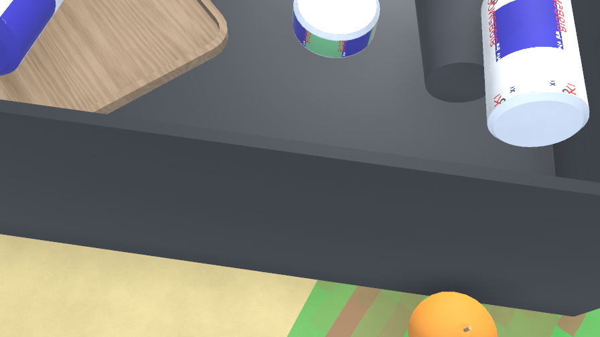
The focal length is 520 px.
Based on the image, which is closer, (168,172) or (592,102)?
(168,172)

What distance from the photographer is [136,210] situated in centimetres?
32.5

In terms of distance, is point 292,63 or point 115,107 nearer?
point 115,107

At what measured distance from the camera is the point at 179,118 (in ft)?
1.569

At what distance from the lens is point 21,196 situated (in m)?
0.331

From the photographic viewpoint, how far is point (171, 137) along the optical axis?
8.92 inches

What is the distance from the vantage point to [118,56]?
425 millimetres

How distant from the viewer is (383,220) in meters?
0.282

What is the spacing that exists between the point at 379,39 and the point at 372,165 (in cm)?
33.4

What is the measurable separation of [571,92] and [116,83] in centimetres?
33.4

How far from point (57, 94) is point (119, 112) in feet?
0.251

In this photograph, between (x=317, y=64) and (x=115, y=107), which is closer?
(x=115, y=107)

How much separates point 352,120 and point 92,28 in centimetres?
24.1

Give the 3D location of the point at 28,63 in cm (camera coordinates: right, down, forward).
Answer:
(-21.9, -8.4, 41.5)

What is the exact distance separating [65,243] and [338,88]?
280mm

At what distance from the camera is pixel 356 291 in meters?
0.420

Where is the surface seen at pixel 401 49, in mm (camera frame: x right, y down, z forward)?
(103, -121, 524)

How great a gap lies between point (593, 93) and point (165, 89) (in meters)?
0.375

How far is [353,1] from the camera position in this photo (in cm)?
50.3

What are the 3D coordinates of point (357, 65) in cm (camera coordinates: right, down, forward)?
(5.8, -10.3, 51.3)

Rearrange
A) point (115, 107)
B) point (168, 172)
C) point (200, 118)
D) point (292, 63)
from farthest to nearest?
point (292, 63)
point (200, 118)
point (115, 107)
point (168, 172)

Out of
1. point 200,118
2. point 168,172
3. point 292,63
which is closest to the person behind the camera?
point 168,172

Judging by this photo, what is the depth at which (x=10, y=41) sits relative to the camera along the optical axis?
35.0 centimetres
